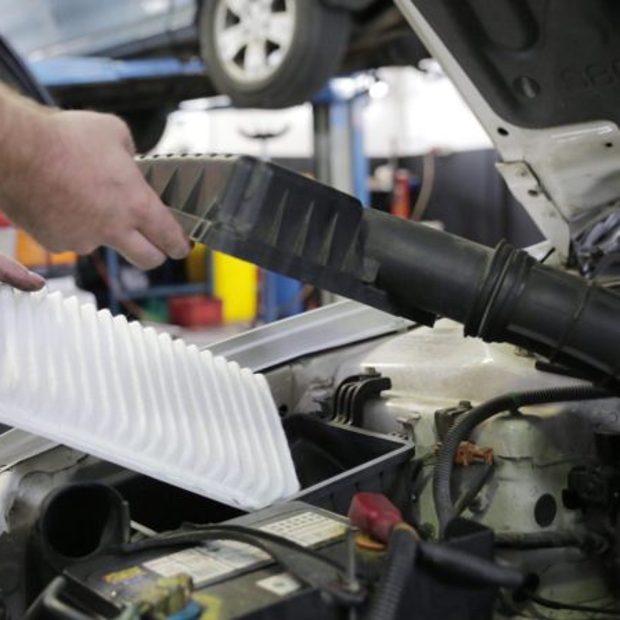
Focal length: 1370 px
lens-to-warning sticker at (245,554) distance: 95 centimeters
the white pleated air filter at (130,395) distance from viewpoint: 106 centimeters
